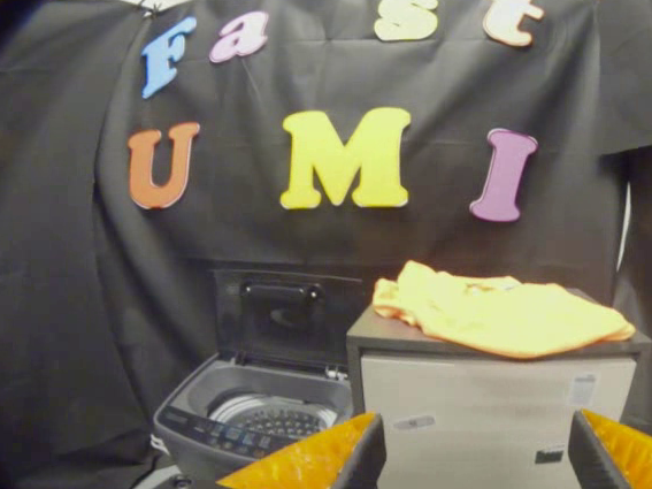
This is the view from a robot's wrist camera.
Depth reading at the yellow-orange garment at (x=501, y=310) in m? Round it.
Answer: 0.43
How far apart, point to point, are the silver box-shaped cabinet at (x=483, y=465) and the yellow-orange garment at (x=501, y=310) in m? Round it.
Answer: 0.27
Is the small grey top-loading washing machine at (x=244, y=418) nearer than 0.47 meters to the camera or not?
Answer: no
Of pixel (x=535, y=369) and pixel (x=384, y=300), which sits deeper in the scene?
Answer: pixel (x=384, y=300)
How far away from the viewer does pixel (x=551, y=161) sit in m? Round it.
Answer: 0.86
